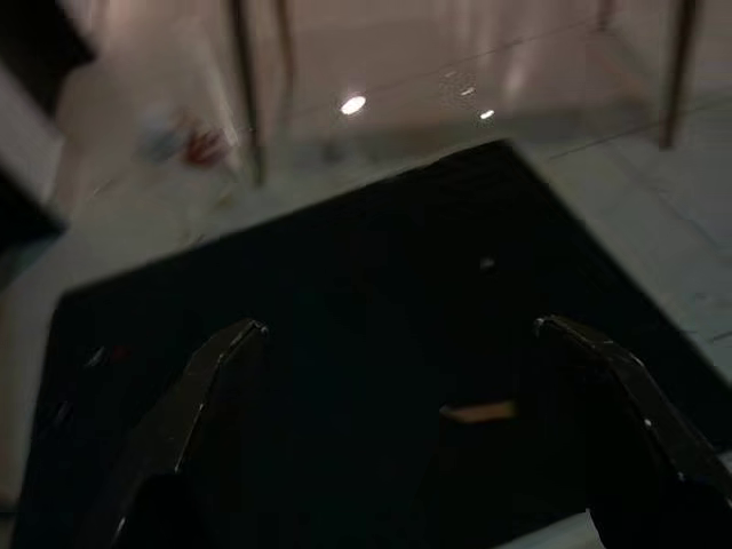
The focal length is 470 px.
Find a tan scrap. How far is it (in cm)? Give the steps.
Pixel: (478, 411)
Edge pixels: (444, 416), (516, 409)
Size in pixels = √((516 − 444)² + (416 − 409)²) = 72 px
Actual size ≈ 12.6 cm
Distance = focal length × actual size / size in pixels = 470 × 12.6 / 72 = 82.2 cm
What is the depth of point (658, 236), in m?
0.99
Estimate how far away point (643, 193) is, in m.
1.06
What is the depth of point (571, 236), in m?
1.02
